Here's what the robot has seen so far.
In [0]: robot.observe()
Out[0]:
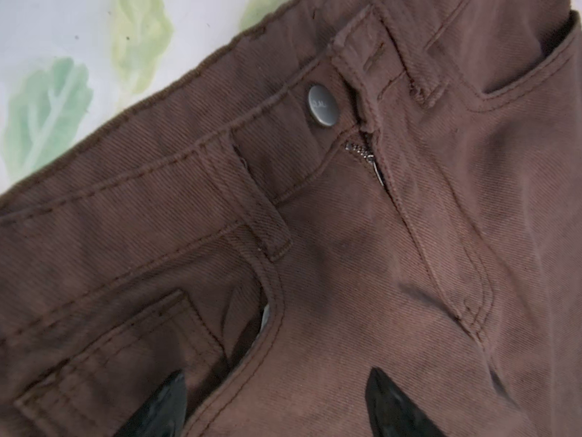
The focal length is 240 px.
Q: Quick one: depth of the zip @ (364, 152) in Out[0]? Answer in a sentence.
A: That's 12.5 cm.
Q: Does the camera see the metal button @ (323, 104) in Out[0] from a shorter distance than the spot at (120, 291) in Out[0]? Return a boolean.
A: False
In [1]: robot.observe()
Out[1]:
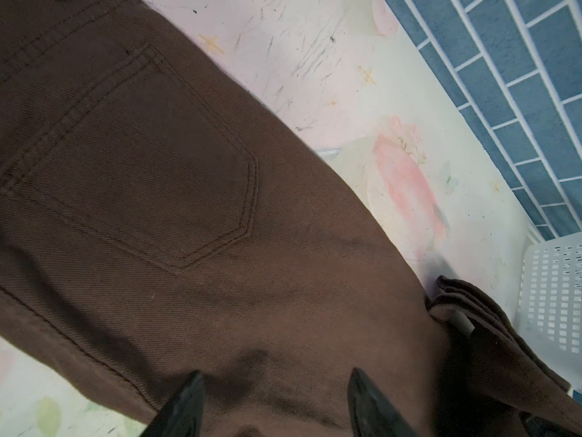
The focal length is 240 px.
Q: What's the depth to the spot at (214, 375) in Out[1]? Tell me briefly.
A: Somewhere near 17.0 cm.
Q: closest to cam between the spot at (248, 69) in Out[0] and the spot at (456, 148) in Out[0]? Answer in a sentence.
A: That would be the spot at (248, 69) in Out[0].
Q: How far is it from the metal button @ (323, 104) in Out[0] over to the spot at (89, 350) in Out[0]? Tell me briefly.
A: Just about 13.0 cm.
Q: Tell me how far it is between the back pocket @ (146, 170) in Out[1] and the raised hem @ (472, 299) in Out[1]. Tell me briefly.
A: Somewhere around 38.1 cm.
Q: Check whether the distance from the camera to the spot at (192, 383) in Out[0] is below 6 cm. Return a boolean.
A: False
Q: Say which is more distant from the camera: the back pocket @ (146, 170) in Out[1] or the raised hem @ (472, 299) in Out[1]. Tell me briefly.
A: the raised hem
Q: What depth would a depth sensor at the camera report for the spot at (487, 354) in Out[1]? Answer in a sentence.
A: The depth is 29.9 cm.
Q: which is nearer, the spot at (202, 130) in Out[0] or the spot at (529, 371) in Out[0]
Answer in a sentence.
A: The spot at (202, 130) in Out[0] is nearer.
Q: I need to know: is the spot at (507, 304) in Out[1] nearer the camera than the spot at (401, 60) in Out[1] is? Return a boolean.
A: False
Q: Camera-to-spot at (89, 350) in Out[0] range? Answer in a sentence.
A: It's roughly 7.9 cm from the lens.
